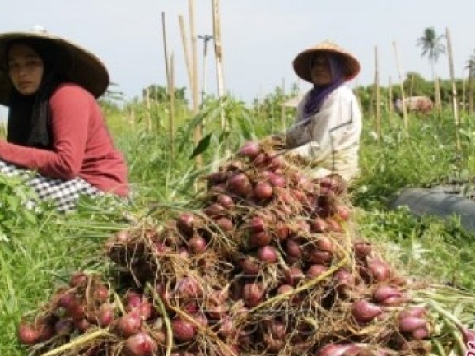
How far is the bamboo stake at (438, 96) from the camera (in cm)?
685.9
